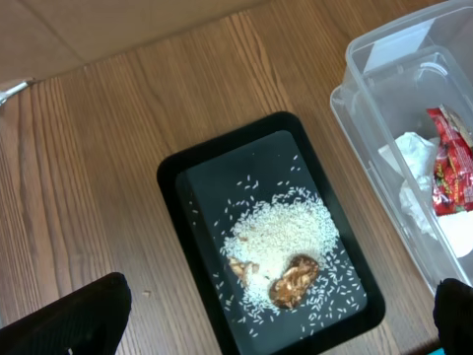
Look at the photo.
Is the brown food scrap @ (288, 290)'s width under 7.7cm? yes
